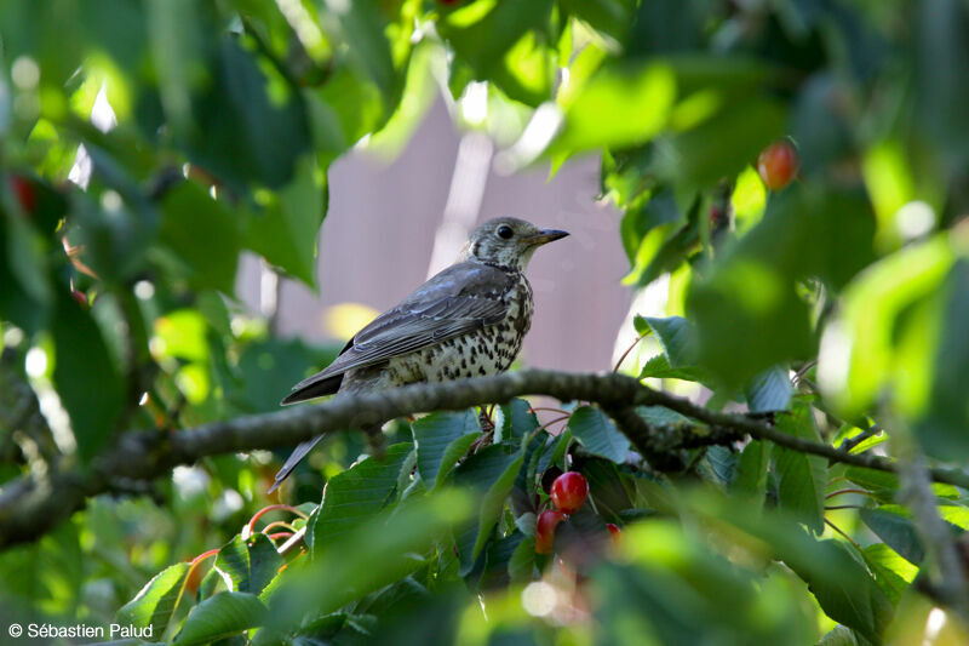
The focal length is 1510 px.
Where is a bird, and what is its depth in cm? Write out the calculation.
Position in the image: (441, 324)
Edge pixels: (269, 489), (567, 232)
Apparent span = √((567 − 269)² + (489 − 232)²) = 394 px
Physical span ≈ 25.0 cm
Depth = focal length × physical span ÷ apparent span = 1510 × 25.0 ÷ 394 = 95.8 cm
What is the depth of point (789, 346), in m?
0.466
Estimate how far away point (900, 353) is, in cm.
44.9
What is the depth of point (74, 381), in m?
0.480
